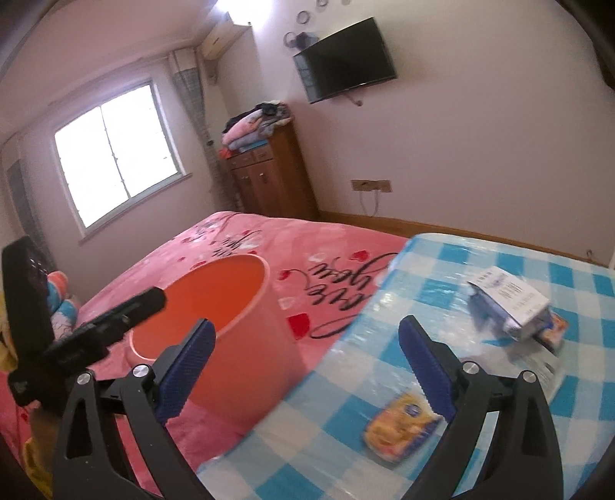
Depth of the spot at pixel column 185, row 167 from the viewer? 233 centimeters
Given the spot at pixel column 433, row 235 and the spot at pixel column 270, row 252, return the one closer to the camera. the spot at pixel column 433, row 235
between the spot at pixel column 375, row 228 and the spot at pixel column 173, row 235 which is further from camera the spot at pixel column 173, row 235
